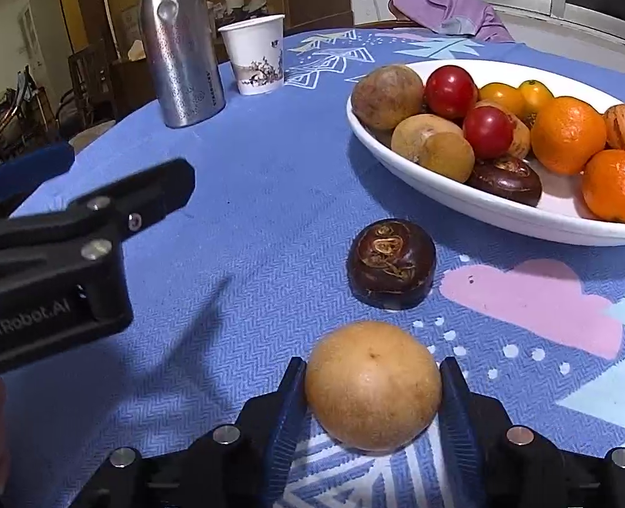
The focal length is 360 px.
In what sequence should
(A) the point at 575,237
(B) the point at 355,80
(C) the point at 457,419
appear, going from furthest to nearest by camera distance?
(B) the point at 355,80 > (A) the point at 575,237 > (C) the point at 457,419

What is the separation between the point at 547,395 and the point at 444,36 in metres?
0.571

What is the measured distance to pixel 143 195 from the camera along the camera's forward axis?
0.341 feet

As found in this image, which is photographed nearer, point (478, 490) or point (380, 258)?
point (478, 490)

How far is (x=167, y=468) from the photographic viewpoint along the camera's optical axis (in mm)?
71

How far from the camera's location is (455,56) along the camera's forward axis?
1.290 feet

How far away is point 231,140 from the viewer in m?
0.297

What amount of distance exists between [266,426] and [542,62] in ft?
1.735

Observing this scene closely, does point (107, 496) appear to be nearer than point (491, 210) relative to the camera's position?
Yes

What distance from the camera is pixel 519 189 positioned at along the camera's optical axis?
0.149 m

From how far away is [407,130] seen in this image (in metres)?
0.186

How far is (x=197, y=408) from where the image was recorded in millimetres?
133

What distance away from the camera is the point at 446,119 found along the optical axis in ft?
0.619

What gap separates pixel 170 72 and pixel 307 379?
1.075 feet

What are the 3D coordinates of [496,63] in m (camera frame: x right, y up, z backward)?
(0.169, 0.191, -0.284)

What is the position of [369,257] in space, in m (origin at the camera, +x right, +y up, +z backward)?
(0.023, -0.002, -0.148)

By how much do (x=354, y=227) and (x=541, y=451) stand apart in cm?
14.8

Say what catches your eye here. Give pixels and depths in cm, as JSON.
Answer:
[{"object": "tan round fruit", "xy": [373, 384], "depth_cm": 9.8}, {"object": "dark brown fruit", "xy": [392, 264], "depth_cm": 14.4}, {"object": "paper cup", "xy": [256, 54], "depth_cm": 34.1}, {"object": "steel bottle", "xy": [179, 33], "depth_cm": 28.5}]
